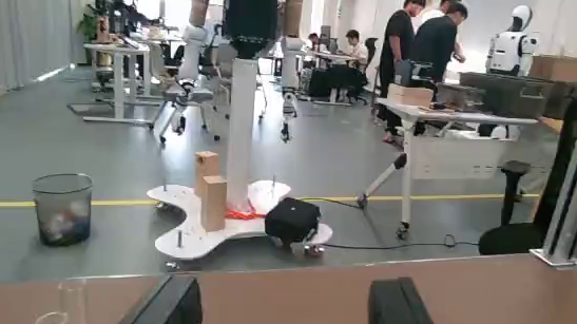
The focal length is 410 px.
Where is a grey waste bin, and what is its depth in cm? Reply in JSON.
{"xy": [61, 194], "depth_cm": 183.3}
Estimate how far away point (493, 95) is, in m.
2.486
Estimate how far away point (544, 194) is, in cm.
168.4
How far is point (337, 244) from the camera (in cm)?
222.0
